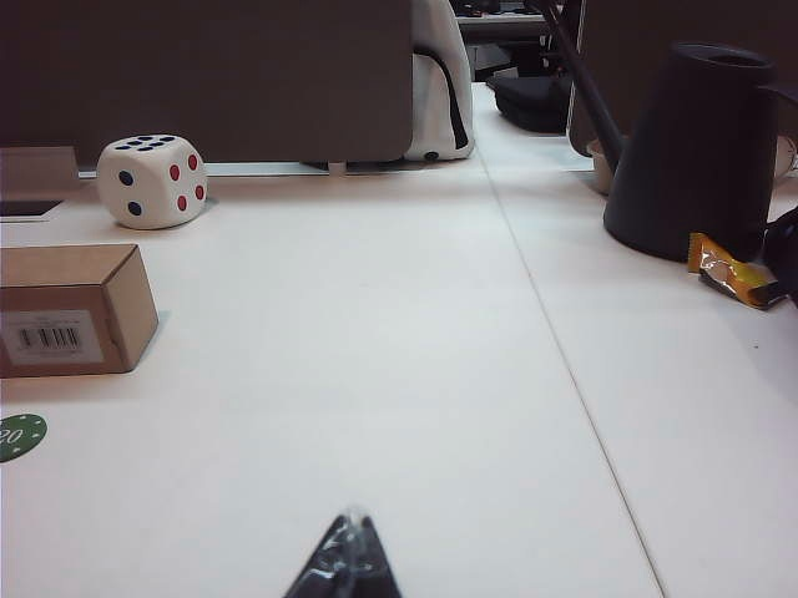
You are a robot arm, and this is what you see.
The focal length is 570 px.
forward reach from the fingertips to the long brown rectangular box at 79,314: 23 centimetres
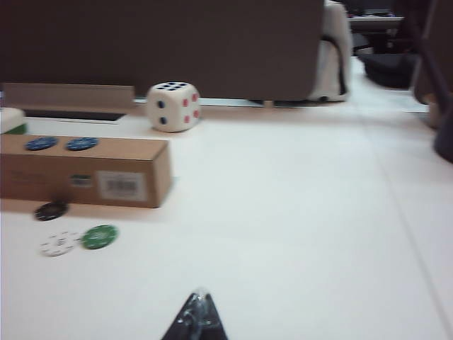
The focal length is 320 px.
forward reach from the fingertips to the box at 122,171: 27 centimetres
